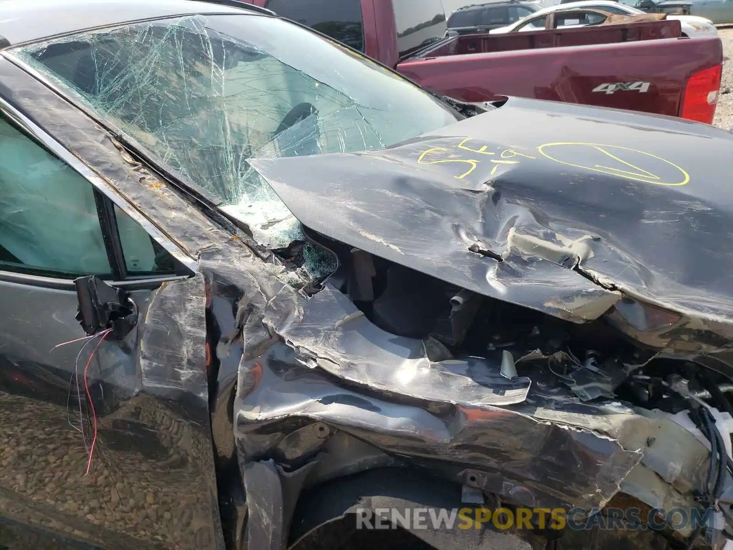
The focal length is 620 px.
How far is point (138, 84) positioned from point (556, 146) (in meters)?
1.44

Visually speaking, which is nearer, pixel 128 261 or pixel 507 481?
pixel 507 481

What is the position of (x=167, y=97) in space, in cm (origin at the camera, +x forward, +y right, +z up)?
(211, -67, 60)

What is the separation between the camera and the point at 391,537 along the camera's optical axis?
1.56 m

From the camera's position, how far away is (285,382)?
146 cm

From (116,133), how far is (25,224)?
1.26 ft

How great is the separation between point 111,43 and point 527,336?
67.7 inches

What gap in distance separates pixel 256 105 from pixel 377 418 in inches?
54.0

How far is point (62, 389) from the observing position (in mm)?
1646

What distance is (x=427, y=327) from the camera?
1.65 m

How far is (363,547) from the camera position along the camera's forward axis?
1.58m

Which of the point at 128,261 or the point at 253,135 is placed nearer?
the point at 128,261

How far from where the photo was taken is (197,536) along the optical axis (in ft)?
5.30

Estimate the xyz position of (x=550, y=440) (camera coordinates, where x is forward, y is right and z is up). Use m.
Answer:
(1.31, 0.39, -0.35)

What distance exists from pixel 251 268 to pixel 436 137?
3.50 ft

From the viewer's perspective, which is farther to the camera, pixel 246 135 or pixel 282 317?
pixel 246 135

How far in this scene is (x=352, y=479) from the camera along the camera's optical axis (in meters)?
1.46

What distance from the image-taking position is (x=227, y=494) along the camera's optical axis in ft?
5.08

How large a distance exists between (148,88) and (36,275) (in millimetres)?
734

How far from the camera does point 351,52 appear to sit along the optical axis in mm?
3094

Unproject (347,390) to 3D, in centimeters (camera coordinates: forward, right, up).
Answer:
(142, -4, -26)

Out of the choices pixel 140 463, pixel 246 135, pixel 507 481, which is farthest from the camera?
pixel 246 135

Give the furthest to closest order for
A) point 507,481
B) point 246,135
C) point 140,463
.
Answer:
point 246,135
point 140,463
point 507,481
